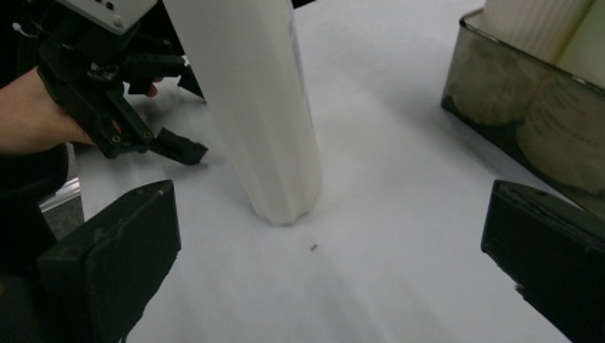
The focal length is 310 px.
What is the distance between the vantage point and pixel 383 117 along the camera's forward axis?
27.6 cm

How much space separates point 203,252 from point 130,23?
16.3 centimetres

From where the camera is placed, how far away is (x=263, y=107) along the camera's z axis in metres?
0.153

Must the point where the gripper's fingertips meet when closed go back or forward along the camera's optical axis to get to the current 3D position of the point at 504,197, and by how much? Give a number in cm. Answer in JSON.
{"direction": "back", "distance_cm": 3.6}

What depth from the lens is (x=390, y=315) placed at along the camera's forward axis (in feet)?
0.585

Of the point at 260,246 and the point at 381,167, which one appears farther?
the point at 381,167

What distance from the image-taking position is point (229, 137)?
170 millimetres

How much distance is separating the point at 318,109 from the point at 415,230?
0.473 feet

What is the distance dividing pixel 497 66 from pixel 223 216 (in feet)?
0.717

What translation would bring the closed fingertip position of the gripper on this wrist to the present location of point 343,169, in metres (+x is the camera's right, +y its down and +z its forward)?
(0.024, -0.008, 0.135)

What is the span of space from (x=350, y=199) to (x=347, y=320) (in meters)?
0.083

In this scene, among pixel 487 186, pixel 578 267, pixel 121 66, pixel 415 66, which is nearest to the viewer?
pixel 578 267

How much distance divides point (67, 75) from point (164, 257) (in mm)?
206

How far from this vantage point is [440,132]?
0.257 m

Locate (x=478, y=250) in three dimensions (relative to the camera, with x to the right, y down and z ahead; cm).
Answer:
(11.1, 5.0, 19.4)

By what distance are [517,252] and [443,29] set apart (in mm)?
345

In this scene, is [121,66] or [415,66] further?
[415,66]

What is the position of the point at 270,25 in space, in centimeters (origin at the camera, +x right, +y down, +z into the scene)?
(-1.4, -6.3, 13.3)

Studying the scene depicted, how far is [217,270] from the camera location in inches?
8.24

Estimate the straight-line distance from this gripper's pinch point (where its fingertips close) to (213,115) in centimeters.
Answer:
8.4

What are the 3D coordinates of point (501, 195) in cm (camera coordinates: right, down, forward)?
(5.0, 0.6, 7.7)

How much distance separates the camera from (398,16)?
378 mm

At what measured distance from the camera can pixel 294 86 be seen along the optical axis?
0.160 metres

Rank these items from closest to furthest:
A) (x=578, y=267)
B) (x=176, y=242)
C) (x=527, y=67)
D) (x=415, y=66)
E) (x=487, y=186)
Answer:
(x=578, y=267)
(x=176, y=242)
(x=527, y=67)
(x=487, y=186)
(x=415, y=66)

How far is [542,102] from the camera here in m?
0.189

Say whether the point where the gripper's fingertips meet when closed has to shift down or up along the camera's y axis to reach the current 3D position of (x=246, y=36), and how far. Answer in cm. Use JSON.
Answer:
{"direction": "up", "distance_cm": 6.3}
